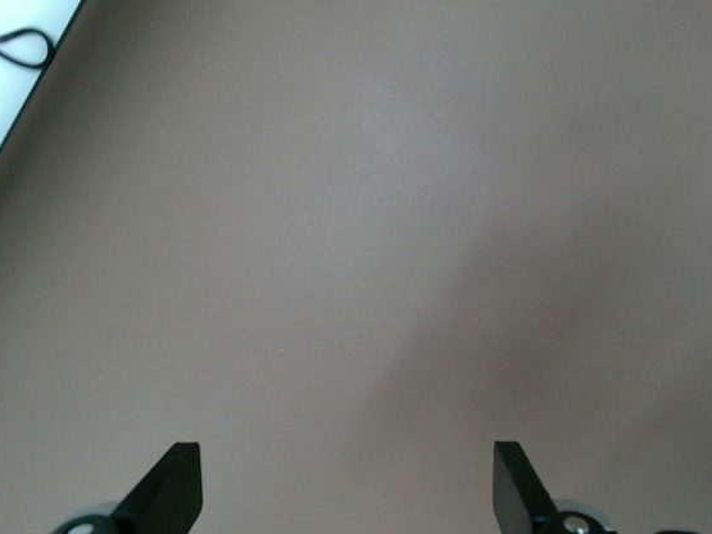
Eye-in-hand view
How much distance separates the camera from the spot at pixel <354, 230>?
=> 47.2 centimeters
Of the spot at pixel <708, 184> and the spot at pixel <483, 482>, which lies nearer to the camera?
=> the spot at pixel <708, 184>
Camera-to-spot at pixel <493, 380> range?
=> 47.2 centimeters
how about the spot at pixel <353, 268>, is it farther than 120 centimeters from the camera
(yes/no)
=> no
